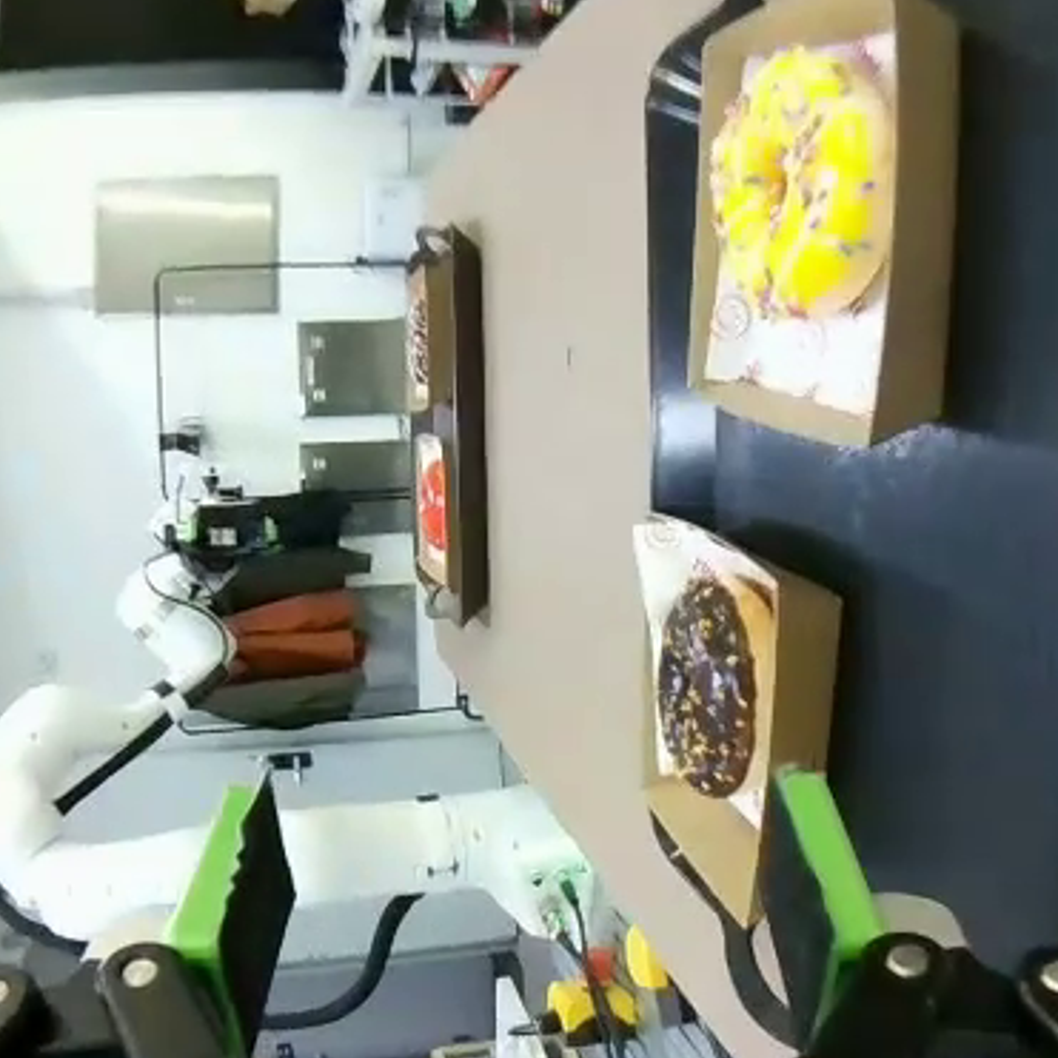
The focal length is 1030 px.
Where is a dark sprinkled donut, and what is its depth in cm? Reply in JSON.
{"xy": [708, 671], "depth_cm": 41.5}
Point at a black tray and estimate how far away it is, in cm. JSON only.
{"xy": [968, 537], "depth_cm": 29.6}
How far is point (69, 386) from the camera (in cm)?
388.4
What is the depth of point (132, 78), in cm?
378.4
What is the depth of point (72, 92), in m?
3.723
